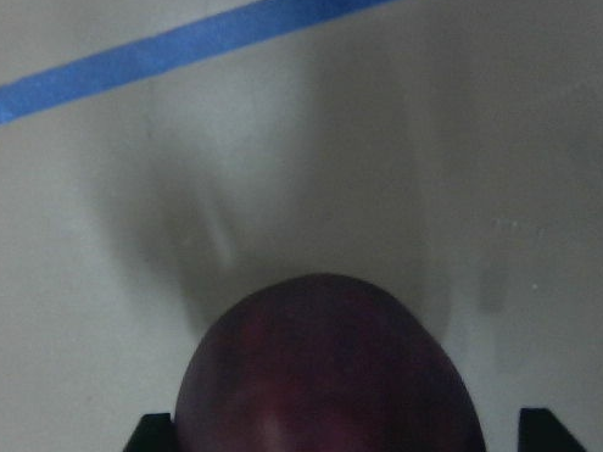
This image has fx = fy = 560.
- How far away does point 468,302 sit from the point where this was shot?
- Approx. 0.169 metres
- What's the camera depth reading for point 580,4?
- Approx. 0.139 metres
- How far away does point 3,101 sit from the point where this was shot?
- Approx. 0.153 metres
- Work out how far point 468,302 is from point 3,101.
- Approx. 0.143 metres
